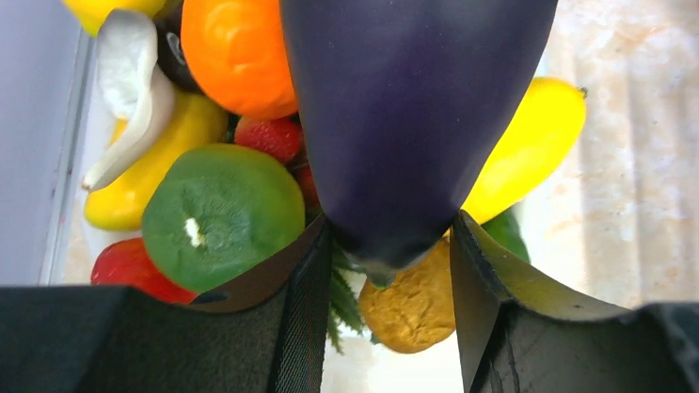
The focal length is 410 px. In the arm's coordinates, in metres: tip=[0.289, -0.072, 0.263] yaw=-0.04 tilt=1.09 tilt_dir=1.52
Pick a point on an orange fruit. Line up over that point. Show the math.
Orange fruit: at (234, 31)
Where the gripper would land: (395, 220)
Gap right in the picture ≈ -0.072 m
Gap up in the picture ≈ 0.086 m
Picture right, in the arm's axes = (cos(yaw), sin(yaw)) = (cos(-0.04), sin(-0.04)) = (0.999, -0.040)
Picture up, in the arm's axes = (-sin(yaw), cos(yaw)) = (0.040, 0.999)
Move = gap right × picture right + gap up × picture up = -0.072 × (0.999, -0.040) + 0.086 × (0.040, 0.999) = (-0.068, 0.089) m
New position = tip + move = (0.289, -0.072) + (-0.068, 0.089) = (0.221, 0.017) m
Length of the move = √((-0.068)² + 0.089²) = 0.112 m
Lined up already (within 0.02 m)? 0.112 ≥ 0.02, so no
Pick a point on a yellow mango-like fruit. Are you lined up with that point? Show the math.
Yellow mango-like fruit: at (530, 143)
Where the gripper would land: (395, 220)
Gap right in the picture ≈ 0.067 m
Gap up in the picture ≈ 0.042 m
Picture right, in the arm's axes = (cos(yaw), sin(yaw)) = (cos(-0.04), sin(-0.04)) = (0.999, -0.040)
Picture up, in the arm's axes = (-sin(yaw), cos(yaw)) = (0.040, 0.999)
Move = gap right × picture right + gap up × picture up = 0.067 × (0.999, -0.040) + 0.042 × (0.040, 0.999) = (0.069, 0.039) m
New position = tip + move = (0.289, -0.072) + (0.069, 0.039) = (0.358, -0.033) m
Length of the move = √(0.069² + 0.039²) = 0.079 m
Lined up (within 0.02 m)? 0.079 ≥ 0.02, so no
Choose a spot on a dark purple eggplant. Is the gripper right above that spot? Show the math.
Dark purple eggplant: at (413, 83)
Where the gripper would land: (395, 220)
Gap right in the picture ≈ 0.004 m
Gap up in the picture ≈ 0.026 m
Picture right, in the arm's axes = (cos(yaw), sin(yaw)) = (cos(-0.04), sin(-0.04)) = (0.999, -0.040)
Picture up, in the arm's axes = (-sin(yaw), cos(yaw)) = (0.040, 0.999)
Move = gap right × picture right + gap up × picture up = 0.004 × (0.999, -0.040) + 0.026 × (0.040, 0.999) = (0.005, 0.026) m
New position = tip + move = (0.289, -0.072) + (0.005, 0.026) = (0.294, -0.046) m
Length of the move = √(0.005² + 0.026²) = 0.026 m
Lined up (within 0.02 m)? 0.026 ≥ 0.02, so no
